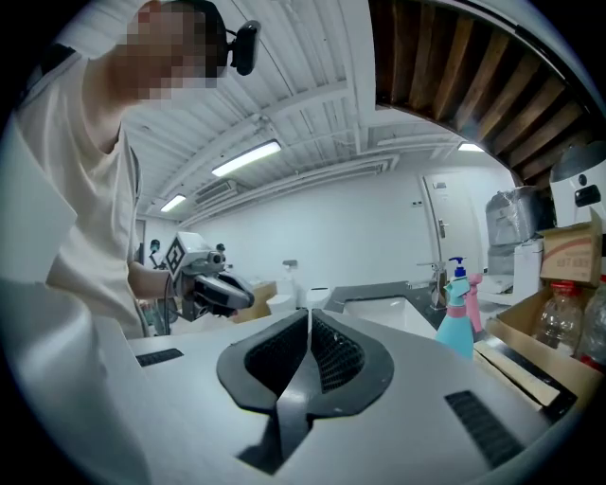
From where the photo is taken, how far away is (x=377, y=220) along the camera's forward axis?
2.390 m

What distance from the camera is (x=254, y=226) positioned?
10.474 ft

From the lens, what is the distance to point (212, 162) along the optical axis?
2.024 metres

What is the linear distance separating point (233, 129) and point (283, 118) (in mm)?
671

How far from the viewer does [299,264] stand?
2790 millimetres

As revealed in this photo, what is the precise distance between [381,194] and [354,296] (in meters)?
2.282

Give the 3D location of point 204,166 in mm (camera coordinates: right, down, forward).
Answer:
(-1893, -1354, 2048)

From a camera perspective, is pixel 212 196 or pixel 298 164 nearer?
pixel 298 164

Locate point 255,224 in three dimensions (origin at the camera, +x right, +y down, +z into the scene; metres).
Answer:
(-1.265, -0.409, 3.193)

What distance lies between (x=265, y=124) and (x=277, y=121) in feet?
1.378

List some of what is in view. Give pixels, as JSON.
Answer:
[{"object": "bottle", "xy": [457, 318]}]

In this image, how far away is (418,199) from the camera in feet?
7.078

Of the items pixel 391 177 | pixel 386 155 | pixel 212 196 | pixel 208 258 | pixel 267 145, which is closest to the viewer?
pixel 208 258

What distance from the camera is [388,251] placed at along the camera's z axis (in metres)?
2.298

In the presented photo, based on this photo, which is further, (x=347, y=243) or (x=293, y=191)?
(x=293, y=191)

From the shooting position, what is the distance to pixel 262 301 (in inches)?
96.81

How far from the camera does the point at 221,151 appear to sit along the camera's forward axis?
183.4 cm

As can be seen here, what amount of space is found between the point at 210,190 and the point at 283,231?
74.75 inches
